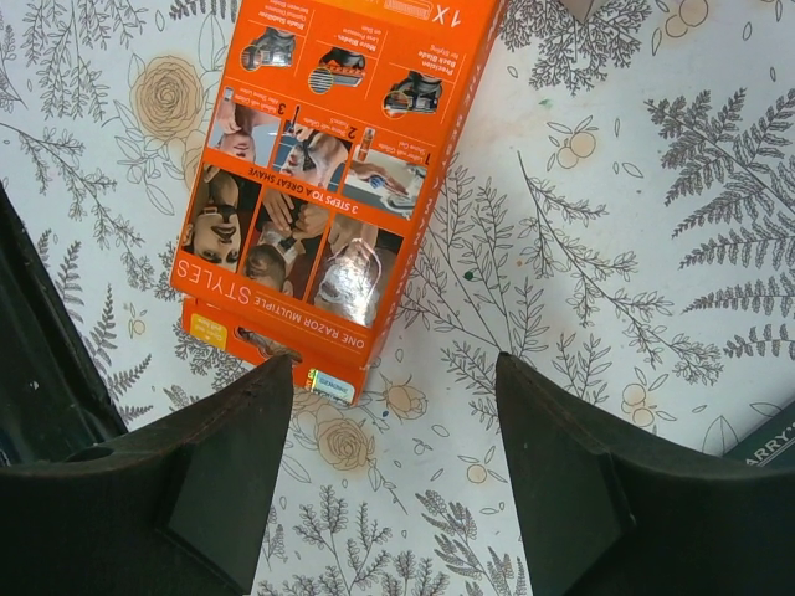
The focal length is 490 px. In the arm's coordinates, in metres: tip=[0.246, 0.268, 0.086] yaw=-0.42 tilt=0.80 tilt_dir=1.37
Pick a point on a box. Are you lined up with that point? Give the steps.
Box: pixel (765, 447)
Going straight down, the gripper lands at: (431, 331)
Error right in the image ≈ 0.129 m
Error up in the image ≈ -0.038 m
Image right, in the arm's axes = (cos(yaw), sin(yaw)) = (cos(-0.42), sin(-0.42)) = (0.913, -0.408)
Image up, in the arm's axes = (-sin(yaw), cos(yaw)) = (0.408, 0.913)
Move = error right × image right + error up × image up = 0.129 × (0.913, -0.408) + (-0.038) × (0.408, 0.913) = (0.102, -0.087) m
New position = tip + move = (0.246, 0.268) + (0.102, -0.087) = (0.348, 0.181) m
Distance to move = √(0.102² + (-0.087)²) = 0.134 m
Lined up (within 0.02 m)? 0.134 ≥ 0.02, so no
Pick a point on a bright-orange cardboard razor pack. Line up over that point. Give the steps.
Bright-orange cardboard razor pack: pixel (343, 102)
Going straight down, the gripper lands at: (431, 331)
Error right in the image ≈ -0.031 m
Error up in the image ≈ 0.094 m
Image right, in the arm's axes = (cos(yaw), sin(yaw)) = (cos(-0.42), sin(-0.42)) = (0.913, -0.408)
Image up, in the arm's axes = (-sin(yaw), cos(yaw)) = (0.408, 0.913)
Move = error right × image right + error up × image up = -0.031 × (0.913, -0.408) + 0.094 × (0.408, 0.913) = (0.010, 0.098) m
New position = tip + move = (0.246, 0.268) + (0.010, 0.098) = (0.256, 0.366) m
Distance to move = √(0.010² + 0.098²) = 0.099 m
Lined up already (within 0.02 m)? 0.099 ≥ 0.02, so no
